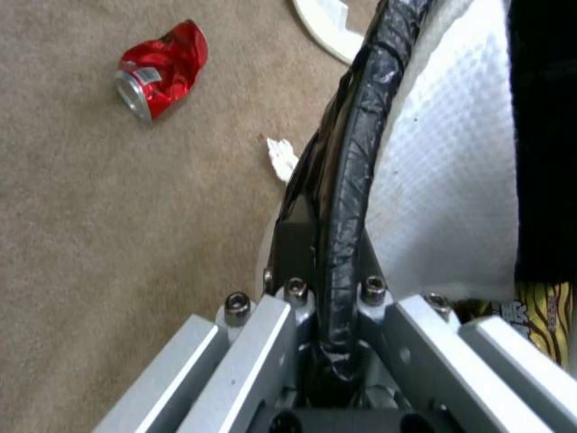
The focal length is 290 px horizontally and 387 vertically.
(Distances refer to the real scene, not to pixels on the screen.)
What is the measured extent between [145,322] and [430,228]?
313 mm

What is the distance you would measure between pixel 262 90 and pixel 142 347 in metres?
0.361

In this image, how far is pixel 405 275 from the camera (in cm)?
15.2

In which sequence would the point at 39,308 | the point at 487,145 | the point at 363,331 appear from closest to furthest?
the point at 363,331
the point at 487,145
the point at 39,308

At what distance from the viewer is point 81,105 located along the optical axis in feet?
1.132

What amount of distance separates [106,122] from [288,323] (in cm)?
36.8

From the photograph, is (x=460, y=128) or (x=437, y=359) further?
(x=460, y=128)

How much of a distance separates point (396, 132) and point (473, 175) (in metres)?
0.037

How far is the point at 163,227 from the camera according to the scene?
1.210 feet

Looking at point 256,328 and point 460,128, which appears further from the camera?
point 460,128

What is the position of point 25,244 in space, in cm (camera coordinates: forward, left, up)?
(28.7, 25.9, -2.3)

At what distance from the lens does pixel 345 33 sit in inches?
27.73

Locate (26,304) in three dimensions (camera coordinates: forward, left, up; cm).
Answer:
(27.8, 25.0, -6.5)

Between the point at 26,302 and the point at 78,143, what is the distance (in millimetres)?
137

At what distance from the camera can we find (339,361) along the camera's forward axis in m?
0.086

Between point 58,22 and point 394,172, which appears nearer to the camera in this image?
point 394,172

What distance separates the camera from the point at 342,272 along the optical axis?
89 mm

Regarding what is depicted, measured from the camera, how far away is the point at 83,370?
290 mm

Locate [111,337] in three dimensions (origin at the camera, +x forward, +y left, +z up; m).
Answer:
(0.310, 0.187, -0.099)

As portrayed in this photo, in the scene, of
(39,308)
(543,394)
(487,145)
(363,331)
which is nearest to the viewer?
(543,394)

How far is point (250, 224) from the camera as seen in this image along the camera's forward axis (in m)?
0.442

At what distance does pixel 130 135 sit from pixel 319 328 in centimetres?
36.5

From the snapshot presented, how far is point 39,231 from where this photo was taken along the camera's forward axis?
0.296 meters
